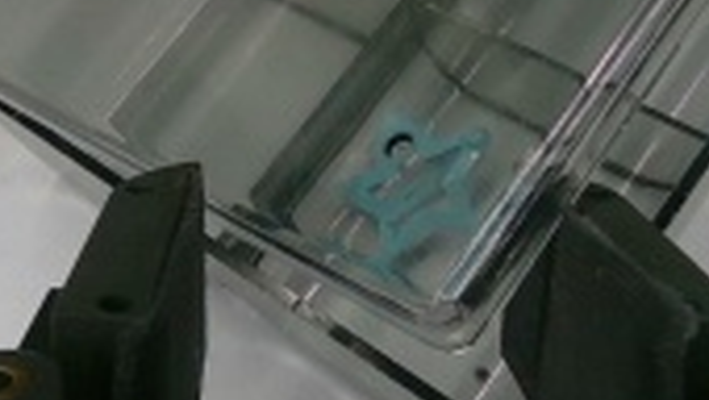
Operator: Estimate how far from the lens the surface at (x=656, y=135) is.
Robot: Close to 6.7 in.
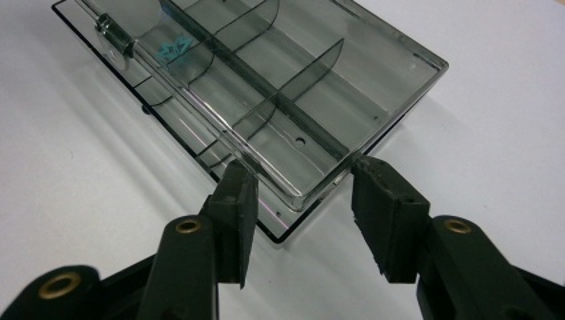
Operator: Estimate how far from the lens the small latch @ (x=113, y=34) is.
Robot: Close to 4.8 in.
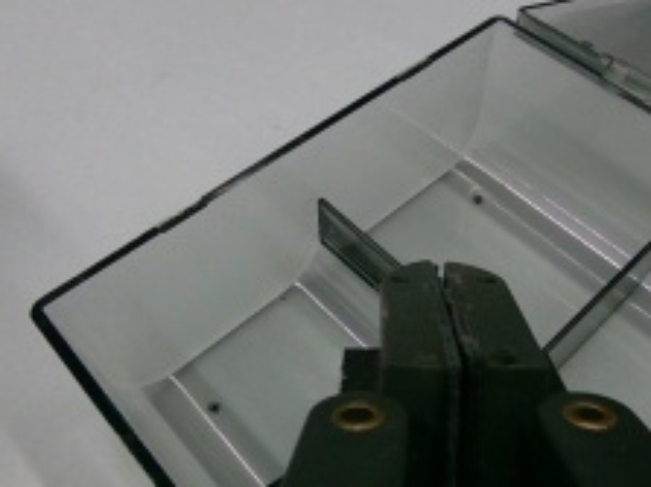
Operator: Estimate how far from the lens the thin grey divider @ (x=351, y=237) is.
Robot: Close to 5.7 in.
